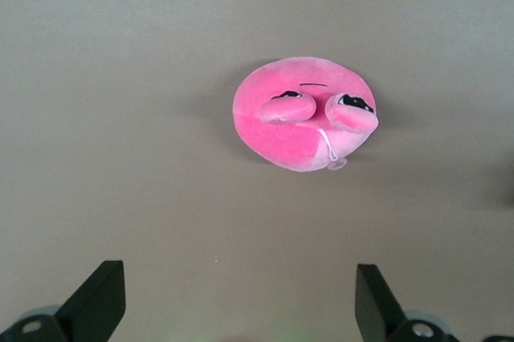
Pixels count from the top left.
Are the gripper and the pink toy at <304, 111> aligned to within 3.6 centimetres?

no

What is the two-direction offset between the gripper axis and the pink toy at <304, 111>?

right: 5.1 centimetres; up: 7.1 centimetres

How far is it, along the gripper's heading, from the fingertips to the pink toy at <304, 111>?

approx. 25.9 centimetres

